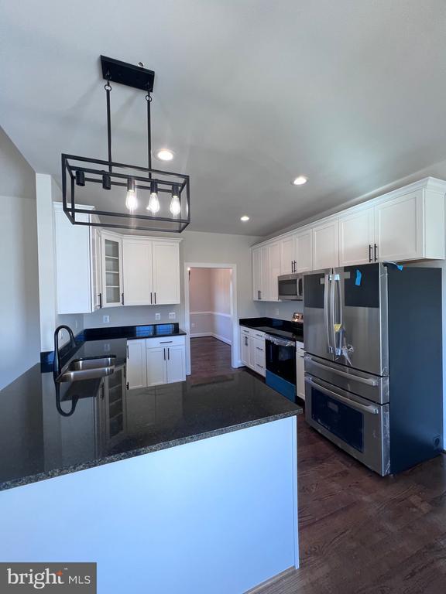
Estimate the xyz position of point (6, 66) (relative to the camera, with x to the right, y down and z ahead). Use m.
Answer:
(-1.06, -1.13, 1.20)

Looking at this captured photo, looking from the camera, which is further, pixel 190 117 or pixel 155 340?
pixel 155 340

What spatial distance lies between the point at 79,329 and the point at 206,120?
128 inches

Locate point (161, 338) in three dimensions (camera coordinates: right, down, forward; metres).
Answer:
(-0.98, 0.66, 3.90)

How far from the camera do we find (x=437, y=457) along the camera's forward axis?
229 cm

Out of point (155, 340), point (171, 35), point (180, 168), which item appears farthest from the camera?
point (155, 340)

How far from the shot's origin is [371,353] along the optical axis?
6.84ft

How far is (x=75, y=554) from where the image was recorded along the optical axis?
0.94 metres

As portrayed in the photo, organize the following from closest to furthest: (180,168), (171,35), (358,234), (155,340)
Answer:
(171,35) < (180,168) < (358,234) < (155,340)

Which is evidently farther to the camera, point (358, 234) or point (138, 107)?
point (358, 234)

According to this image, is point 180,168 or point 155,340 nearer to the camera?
point 180,168

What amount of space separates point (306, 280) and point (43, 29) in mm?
2641

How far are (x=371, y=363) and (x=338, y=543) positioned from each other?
1239 millimetres

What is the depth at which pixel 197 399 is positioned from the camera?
4.47ft

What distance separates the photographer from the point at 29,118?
1.58 meters

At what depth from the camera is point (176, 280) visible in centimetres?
420

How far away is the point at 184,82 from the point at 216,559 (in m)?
2.42

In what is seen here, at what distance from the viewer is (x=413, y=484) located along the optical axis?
199 cm

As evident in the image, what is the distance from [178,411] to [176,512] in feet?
1.32

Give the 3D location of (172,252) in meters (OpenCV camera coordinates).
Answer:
(-0.86, -0.75, 4.16)

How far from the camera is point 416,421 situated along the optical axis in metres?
2.17

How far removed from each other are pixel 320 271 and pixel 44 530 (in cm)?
266

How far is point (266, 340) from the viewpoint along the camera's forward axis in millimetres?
4016
